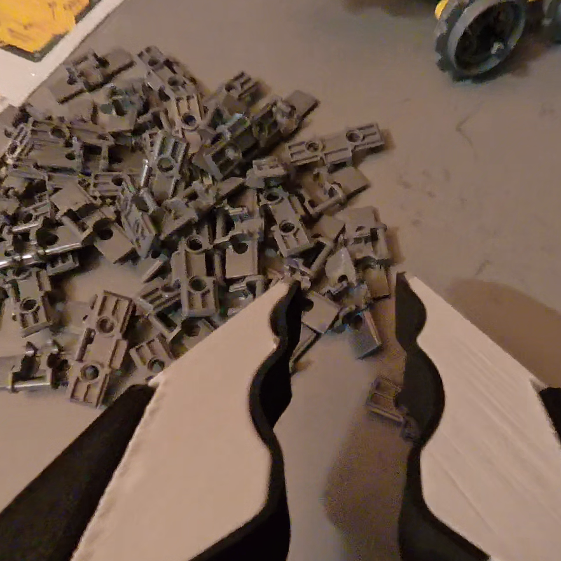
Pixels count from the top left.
[request] Please report the distance between the lens and the spot at column 423, row 320.
[reply] Approximately 0.111 m.
[request] Need depth of the spot at column 37, row 266 from the camera.
[reply] Approximately 0.202 m.
[request] How far away from the viewer does the spot at column 177, row 88 sit?
[reply] Approximately 0.234 m.
[request] in the picture how much farther away the spot at column 184, row 4 is than the spot at column 90, row 519
[reply] Approximately 0.201 m.
[request] Looking at this photo, is the spot at column 243, row 399 farther from the camera than the spot at column 481, row 27? True or false?
[reply] False.
[request] what's the real distance the spot at column 90, row 519 to the spot at column 177, row 88
[reply] Approximately 0.197 m.
